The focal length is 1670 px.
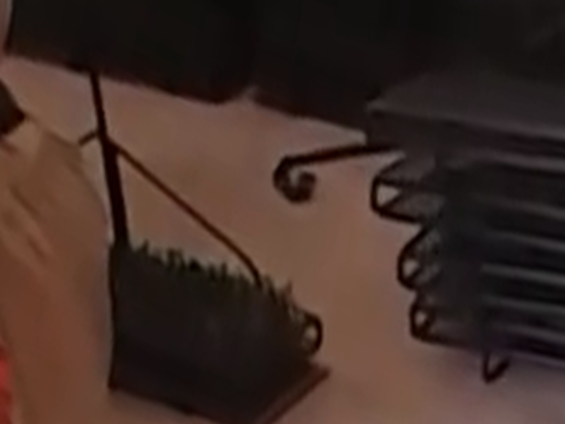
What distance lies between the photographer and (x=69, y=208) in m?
1.299

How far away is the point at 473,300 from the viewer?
184.6cm

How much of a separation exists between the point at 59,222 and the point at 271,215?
3.812ft

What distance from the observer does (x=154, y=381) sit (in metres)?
1.927

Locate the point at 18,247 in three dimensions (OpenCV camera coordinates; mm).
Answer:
(-198, 26, 1247)

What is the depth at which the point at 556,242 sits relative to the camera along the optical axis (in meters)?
1.698

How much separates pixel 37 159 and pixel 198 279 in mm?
638

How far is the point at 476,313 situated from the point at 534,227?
0.575 ft

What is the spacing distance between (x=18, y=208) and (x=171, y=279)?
0.707m

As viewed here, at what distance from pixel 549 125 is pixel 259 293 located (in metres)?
0.440

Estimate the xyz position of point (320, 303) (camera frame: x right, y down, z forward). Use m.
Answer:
(0.049, 0.118, 2.167)

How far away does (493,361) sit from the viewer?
1847mm

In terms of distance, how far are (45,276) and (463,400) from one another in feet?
2.416

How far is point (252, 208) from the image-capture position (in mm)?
2489

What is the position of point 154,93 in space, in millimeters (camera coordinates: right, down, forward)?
(-203, -188, 2665)

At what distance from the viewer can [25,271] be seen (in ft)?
4.138

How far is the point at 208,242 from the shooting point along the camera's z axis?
2.027 metres

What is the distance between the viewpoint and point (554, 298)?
1753mm
